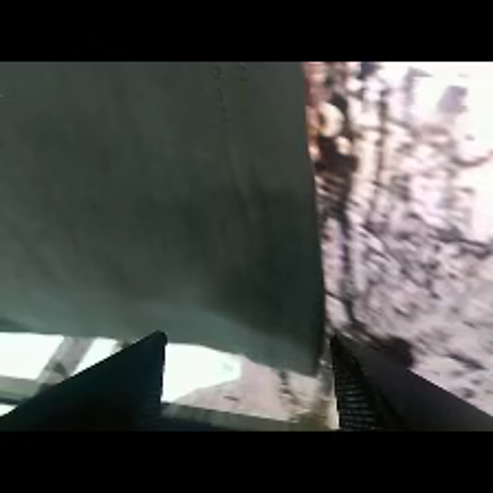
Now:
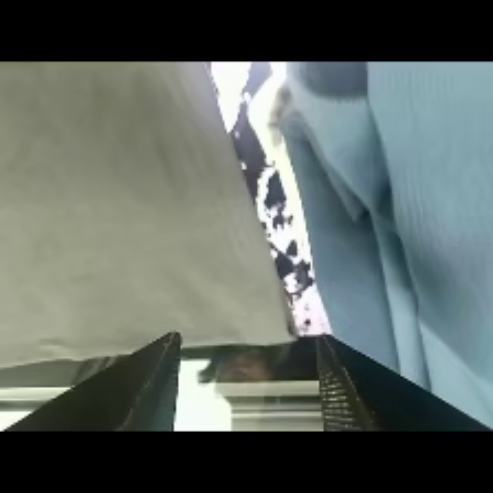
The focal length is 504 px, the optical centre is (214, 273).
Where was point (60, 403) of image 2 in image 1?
on the gripper
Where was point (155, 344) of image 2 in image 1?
on the gripper
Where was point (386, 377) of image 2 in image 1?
on the gripper
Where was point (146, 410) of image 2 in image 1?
on the gripper
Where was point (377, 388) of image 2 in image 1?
on the gripper
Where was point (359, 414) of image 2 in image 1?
on the gripper
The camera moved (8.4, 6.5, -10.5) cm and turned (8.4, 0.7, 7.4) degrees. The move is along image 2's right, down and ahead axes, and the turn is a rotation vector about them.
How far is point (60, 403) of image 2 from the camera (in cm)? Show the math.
Match in image 1: it moves with the camera, so can't triangulate
Estimated depth ≈ 11.2 cm
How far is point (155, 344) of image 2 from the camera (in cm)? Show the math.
Match in image 1: it moves with the camera, so can't triangulate
Estimated depth ≈ 15.5 cm
